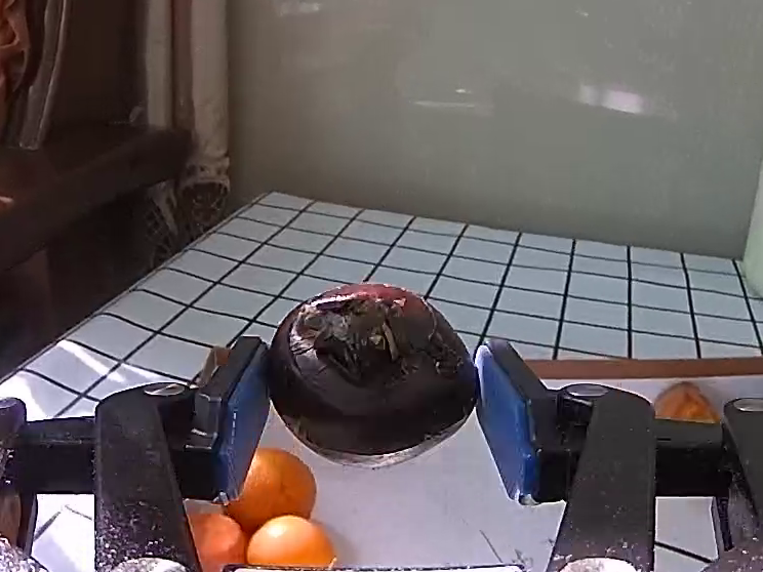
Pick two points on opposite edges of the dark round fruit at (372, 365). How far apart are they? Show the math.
Physical size ≈ 3.4 cm
Edge pixels: (369, 285), (377, 460)
Size in pixels = √((377 - 369)² + (460 - 285)²) = 175 px
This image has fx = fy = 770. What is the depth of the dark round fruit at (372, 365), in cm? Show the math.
Distance = focal length · physical size / size in pixels = 770 · 3.4 / 175 = 15.0 cm
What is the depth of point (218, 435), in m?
0.101
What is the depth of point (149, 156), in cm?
63.0
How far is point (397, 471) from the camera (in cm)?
33.7
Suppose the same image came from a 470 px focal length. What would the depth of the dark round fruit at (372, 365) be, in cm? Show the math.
Distance = focal length · physical size / size in pixels = 470 · 3.4 / 175 = 9.1 cm
